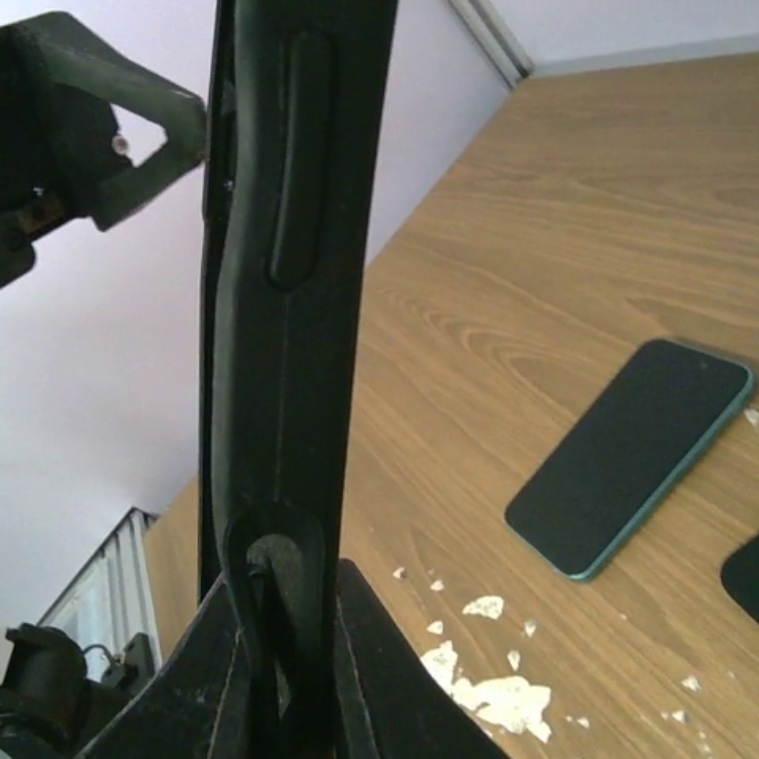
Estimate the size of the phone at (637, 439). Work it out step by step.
Actual span ~ 14.6 cm
Edges: (540, 552), (711, 353)
Apparent span = sqrt((711 - 540)**2 + (552 - 353)**2) = 262 px
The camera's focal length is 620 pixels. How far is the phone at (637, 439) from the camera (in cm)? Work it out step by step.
Depth = focal length * actual span / apparent span = 620 * 14.6 / 262 = 34.5 cm
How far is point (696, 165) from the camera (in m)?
0.437
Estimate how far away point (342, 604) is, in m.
0.075
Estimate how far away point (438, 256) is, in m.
0.621
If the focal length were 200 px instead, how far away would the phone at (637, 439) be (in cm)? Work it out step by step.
Depth = focal length * actual span / apparent span = 200 * 14.6 / 262 = 11.1 cm
